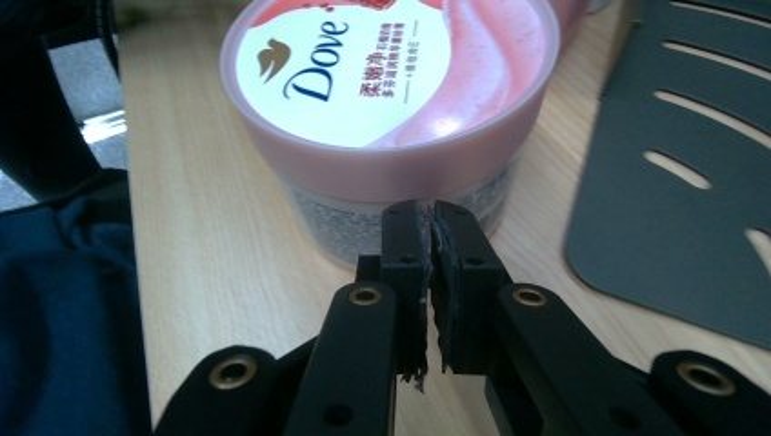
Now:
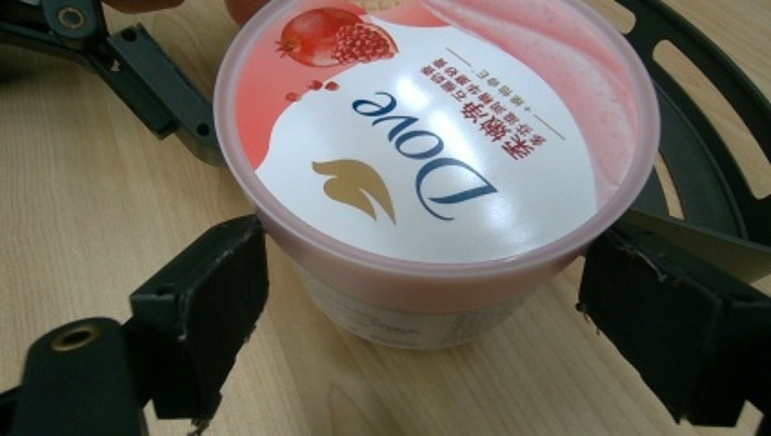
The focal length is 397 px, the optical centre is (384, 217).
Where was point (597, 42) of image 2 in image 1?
moved
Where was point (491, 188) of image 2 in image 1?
moved
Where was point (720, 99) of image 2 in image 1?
out of view
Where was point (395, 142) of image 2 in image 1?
moved
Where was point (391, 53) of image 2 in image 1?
moved
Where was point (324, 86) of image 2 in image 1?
moved
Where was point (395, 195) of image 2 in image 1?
moved
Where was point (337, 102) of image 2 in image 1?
moved
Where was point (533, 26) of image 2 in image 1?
moved
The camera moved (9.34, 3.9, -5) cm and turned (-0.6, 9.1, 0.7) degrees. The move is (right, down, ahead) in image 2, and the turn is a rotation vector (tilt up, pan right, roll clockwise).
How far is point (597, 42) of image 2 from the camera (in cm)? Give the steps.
In image 1: it moved, so can't triangulate
Depth by eye: about 8.0 cm
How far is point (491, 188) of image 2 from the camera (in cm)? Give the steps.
In image 1: it moved, so can't triangulate
Depth by eye: about 6.6 cm
